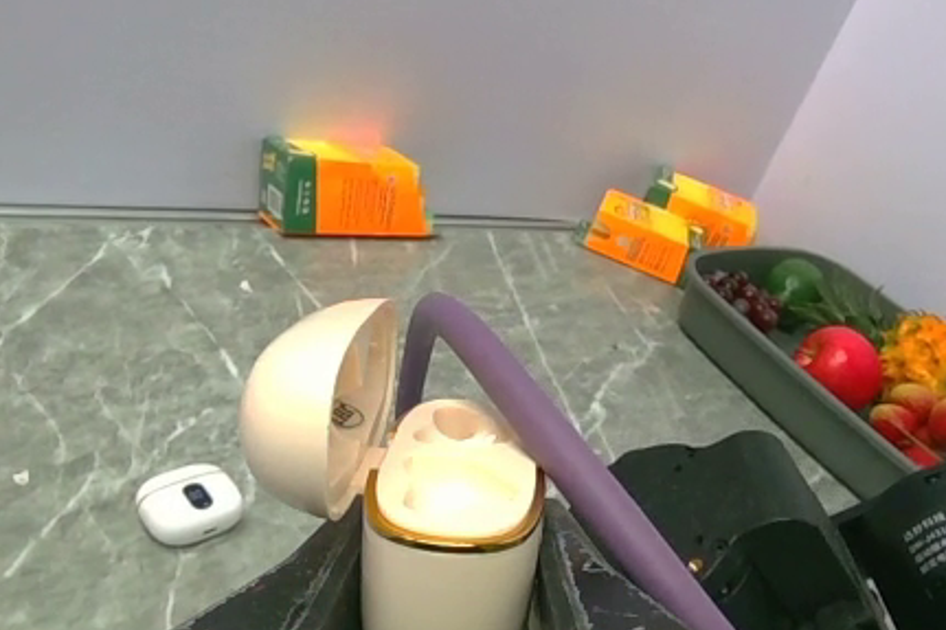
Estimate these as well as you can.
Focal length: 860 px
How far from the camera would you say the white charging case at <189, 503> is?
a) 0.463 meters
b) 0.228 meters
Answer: a) 0.463 meters
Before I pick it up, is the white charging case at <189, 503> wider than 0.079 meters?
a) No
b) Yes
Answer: a) No
